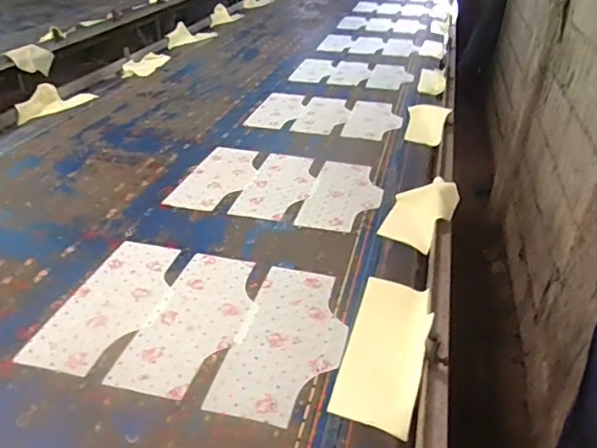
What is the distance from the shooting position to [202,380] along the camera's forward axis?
73.4cm

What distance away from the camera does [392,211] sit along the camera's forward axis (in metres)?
1.153

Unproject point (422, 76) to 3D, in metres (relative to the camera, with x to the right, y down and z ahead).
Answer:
(0.511, -0.605, 2.097)

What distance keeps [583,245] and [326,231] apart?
91.4 centimetres

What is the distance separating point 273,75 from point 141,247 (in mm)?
1316

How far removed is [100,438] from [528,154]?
7.482 ft

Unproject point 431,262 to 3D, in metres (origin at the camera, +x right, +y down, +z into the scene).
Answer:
(0.262, 0.076, 1.007)

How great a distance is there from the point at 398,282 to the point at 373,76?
4.576 feet

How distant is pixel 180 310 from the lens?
86.7 cm

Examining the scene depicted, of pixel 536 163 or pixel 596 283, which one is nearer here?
pixel 596 283

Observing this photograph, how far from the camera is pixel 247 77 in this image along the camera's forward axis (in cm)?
205.6

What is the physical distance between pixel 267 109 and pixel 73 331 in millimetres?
1104

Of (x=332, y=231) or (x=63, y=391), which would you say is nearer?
(x=63, y=391)

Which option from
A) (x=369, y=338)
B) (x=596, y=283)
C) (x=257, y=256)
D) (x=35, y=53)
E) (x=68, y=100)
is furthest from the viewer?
(x=35, y=53)

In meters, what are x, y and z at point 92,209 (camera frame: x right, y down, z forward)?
(-0.467, -0.034, 1.158)

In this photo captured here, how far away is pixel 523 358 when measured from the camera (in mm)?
1953

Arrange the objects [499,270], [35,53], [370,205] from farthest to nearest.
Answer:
[499,270] > [35,53] > [370,205]

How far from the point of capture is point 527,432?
1672mm

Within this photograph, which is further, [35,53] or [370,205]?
[35,53]

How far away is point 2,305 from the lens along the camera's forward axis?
0.875 metres

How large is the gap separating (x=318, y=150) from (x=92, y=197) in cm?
60.6

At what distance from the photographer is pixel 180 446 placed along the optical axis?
64.6cm

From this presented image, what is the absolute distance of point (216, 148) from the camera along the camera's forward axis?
1.436 meters
